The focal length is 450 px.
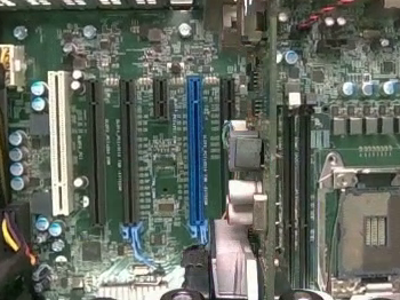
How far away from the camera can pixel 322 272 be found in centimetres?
28.9

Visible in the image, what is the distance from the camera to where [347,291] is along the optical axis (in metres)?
0.29

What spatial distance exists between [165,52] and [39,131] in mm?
90

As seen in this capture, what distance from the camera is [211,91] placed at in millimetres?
277

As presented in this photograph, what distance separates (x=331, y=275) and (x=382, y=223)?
0.05 metres

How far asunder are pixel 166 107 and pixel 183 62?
0.03 m

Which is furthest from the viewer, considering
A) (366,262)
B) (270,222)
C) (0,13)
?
(366,262)

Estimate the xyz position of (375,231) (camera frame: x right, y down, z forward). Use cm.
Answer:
(11.3, 5.3, 29.0)

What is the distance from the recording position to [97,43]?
10.78 inches

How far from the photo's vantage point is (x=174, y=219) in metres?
0.28

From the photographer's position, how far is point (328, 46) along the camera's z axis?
268 mm

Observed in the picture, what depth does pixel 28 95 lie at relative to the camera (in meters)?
0.28

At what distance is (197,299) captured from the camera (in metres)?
0.11

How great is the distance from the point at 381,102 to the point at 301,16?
0.07 metres

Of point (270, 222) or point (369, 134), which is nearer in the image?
point (270, 222)

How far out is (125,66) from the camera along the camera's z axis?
275 mm

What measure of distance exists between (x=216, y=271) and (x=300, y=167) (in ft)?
0.56

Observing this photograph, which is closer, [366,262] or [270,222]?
[270,222]

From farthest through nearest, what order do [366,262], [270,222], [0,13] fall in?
[366,262]
[0,13]
[270,222]

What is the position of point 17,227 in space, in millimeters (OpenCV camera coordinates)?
(-104, 44, 259)

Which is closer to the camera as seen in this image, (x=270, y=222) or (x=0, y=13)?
(x=270, y=222)

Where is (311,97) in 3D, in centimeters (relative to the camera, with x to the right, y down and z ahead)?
(6.6, -3.1, 26.3)

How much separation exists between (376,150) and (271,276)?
0.652ft
